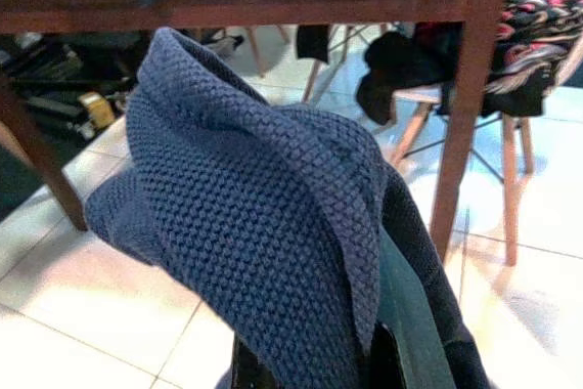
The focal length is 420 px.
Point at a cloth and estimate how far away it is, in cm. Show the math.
Position in the image: (259, 204)
Edges: (218, 313), (365, 132)
Apparent size = sqrt((365 - 218)^2 + (313 - 132)^2) = 233 px
Real size ≈ 3.7 cm
Distance = focal length * real size / apparent size = 420 * 3.7 / 233 = 6.7 cm
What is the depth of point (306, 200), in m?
0.06
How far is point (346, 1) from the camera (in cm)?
57.1
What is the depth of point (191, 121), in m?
0.07
